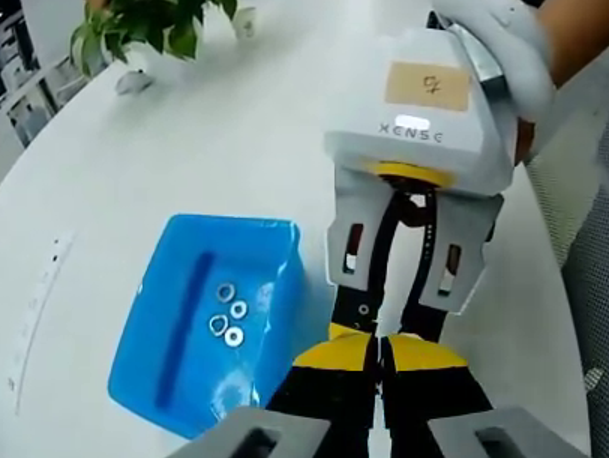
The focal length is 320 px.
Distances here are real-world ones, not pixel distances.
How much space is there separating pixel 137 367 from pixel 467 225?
245 mm

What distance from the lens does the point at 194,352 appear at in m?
0.238

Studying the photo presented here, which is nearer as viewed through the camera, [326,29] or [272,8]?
[326,29]

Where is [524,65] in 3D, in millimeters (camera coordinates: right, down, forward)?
(62, -47, 66)

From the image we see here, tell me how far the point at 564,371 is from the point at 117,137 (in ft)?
2.285

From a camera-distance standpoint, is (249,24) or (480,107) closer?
(480,107)

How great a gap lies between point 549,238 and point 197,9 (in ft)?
2.106

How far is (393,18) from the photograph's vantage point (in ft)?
2.142

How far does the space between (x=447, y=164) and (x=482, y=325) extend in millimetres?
179

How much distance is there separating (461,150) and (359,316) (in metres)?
0.108

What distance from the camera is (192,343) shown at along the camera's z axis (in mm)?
243

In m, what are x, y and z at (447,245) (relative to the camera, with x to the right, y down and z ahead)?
(0.067, 0.009, 0.139)

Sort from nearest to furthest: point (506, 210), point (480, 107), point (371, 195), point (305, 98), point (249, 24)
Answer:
point (480, 107) → point (371, 195) → point (506, 210) → point (305, 98) → point (249, 24)

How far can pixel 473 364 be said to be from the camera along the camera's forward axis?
7.44 inches

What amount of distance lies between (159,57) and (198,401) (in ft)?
2.208

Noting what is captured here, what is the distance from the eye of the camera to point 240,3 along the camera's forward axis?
1098 mm

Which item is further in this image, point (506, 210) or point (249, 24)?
point (249, 24)

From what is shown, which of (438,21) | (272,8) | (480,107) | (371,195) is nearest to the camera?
(480,107)

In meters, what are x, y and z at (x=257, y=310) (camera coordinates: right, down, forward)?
(-0.040, 0.066, 0.252)

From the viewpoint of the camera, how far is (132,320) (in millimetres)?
209

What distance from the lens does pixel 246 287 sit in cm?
26.7

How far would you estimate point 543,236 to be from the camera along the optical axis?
0.759ft

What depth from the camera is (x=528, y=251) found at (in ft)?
0.747
